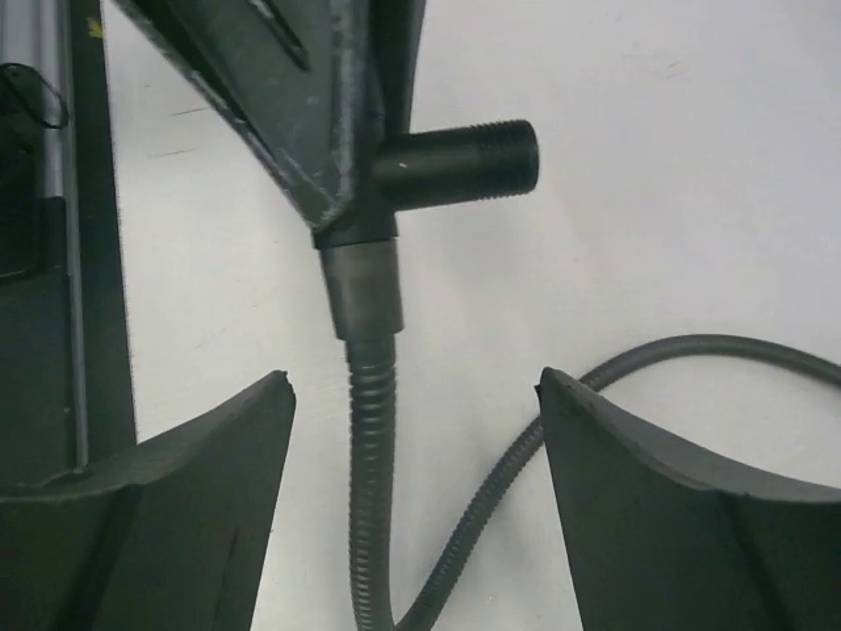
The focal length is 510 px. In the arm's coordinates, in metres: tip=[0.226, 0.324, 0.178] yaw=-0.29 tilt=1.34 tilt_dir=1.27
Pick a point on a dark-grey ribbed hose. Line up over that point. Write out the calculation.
Dark-grey ribbed hose: pixel (372, 434)
Spot straight below the gripper: (407, 476)
Gap right in the picture ≈ -0.014 m
Gap up in the picture ≈ -0.013 m (measured in the arm's xy plane; from this camera angle, the point appears above the landing spot)
Picture right, in the arm's axes = (cos(yaw), sin(yaw)) = (cos(-0.29), sin(-0.29)) = (0.958, -0.286)
Picture up, in the arm's axes = (-sin(yaw), cos(yaw)) = (0.286, 0.958)
Move = gap right · picture right + gap up · picture up = -0.014 · (0.958, -0.286) + (-0.013) · (0.286, 0.958) = (-0.017, -0.008) m
Target = tip + move = (0.226, 0.324) + (-0.017, -0.008) = (0.209, 0.316) m
Distance to move = √((-0.017)² + (-0.008)²) = 0.019 m
Lined up already (within 0.02 m)? 0.019 < 0.02, so yes
